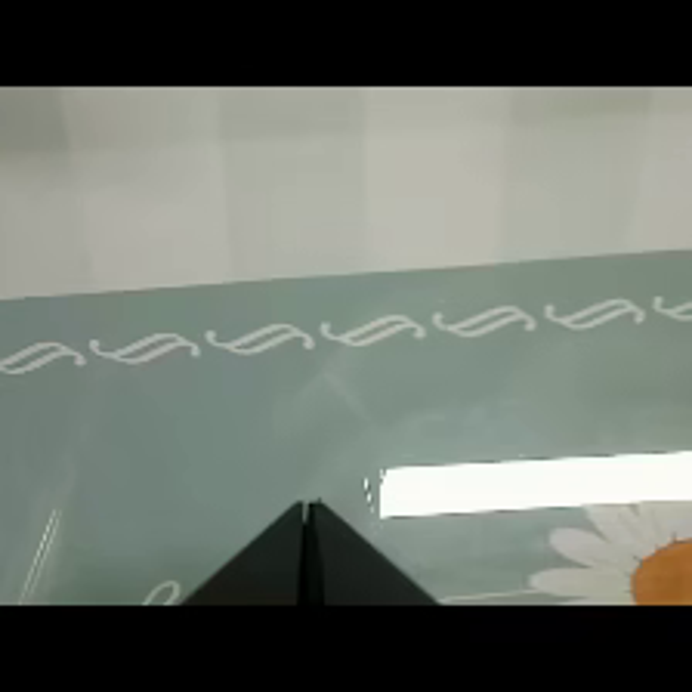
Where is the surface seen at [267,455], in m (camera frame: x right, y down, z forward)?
(-0.012, 0.026, 0.260)

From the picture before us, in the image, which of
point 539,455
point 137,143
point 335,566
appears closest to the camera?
point 335,566

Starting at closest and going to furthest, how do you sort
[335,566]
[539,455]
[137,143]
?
[335,566]
[137,143]
[539,455]

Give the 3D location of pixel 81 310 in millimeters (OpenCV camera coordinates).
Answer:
(-70, -24, 227)

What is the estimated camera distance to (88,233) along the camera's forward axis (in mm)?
216

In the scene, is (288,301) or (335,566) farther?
(288,301)

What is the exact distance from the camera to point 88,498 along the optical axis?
260mm

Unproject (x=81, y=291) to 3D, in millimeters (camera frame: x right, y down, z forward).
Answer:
(-69, -29, 224)

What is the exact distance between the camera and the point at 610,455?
0.28 meters

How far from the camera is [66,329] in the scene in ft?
0.75

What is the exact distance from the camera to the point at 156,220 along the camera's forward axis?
0.22m

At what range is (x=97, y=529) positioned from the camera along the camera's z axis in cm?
26.7

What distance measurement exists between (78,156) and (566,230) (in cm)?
15.5

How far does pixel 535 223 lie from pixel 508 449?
87mm

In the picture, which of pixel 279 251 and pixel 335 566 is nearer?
pixel 335 566

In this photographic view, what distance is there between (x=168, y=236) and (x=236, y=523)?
11.4 centimetres

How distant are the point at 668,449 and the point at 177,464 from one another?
0.19 m

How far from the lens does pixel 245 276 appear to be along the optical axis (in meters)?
0.23

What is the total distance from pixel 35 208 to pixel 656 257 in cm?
20.2

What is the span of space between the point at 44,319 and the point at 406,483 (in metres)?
0.14

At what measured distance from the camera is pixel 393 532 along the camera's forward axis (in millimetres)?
283

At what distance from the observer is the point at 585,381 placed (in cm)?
25.9

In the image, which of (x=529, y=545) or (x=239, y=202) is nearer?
(x=239, y=202)
